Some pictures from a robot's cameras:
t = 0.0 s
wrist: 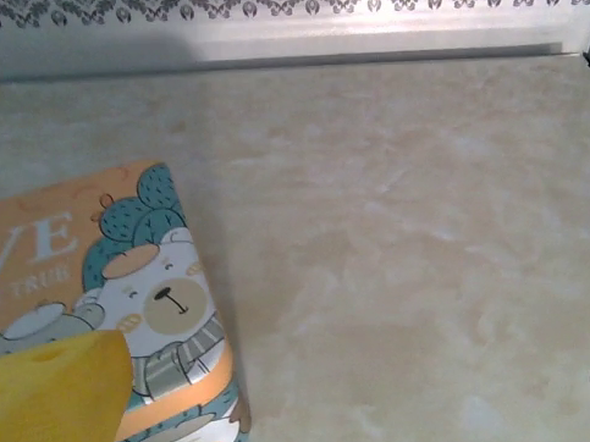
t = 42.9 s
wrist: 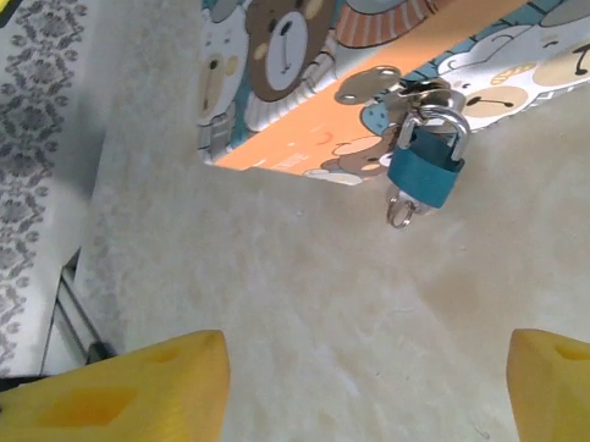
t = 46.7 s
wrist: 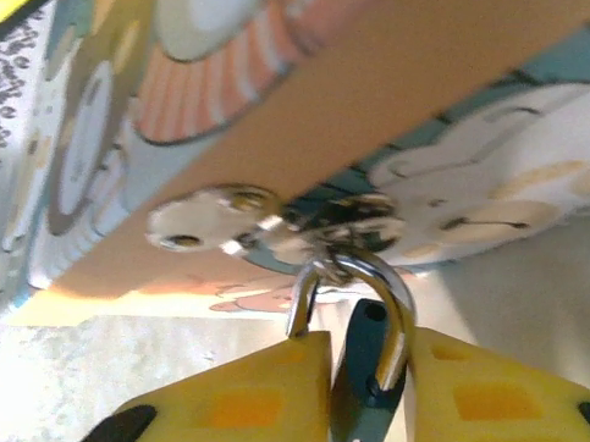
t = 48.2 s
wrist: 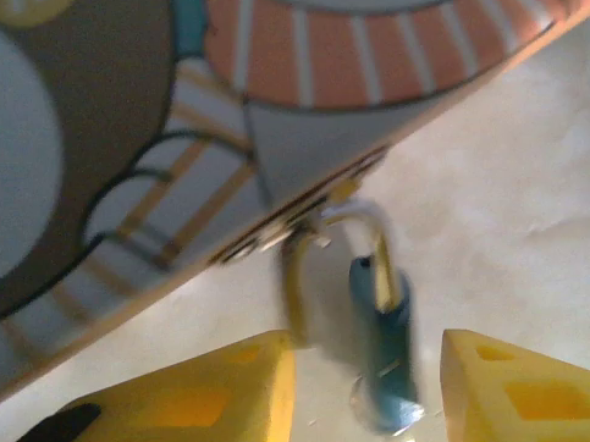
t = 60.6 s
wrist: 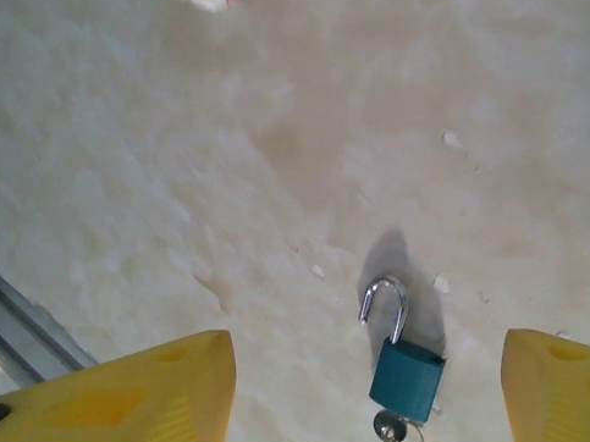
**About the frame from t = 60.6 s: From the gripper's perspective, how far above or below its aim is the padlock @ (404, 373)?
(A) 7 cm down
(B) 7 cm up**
(A) 7 cm down

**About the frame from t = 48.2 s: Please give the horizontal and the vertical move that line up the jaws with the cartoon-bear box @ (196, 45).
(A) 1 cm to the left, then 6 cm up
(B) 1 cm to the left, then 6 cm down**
(A) 1 cm to the left, then 6 cm up

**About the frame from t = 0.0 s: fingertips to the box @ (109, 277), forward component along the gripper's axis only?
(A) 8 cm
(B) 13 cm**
(A) 8 cm

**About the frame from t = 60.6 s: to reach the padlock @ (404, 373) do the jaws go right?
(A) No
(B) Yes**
(B) Yes

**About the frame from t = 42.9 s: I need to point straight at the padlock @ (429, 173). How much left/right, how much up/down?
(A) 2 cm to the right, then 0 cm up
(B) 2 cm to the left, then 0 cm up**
(A) 2 cm to the right, then 0 cm up

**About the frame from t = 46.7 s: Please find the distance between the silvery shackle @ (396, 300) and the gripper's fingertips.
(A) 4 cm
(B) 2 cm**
(B) 2 cm

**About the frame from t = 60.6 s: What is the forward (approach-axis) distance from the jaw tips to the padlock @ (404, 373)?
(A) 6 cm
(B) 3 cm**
(A) 6 cm

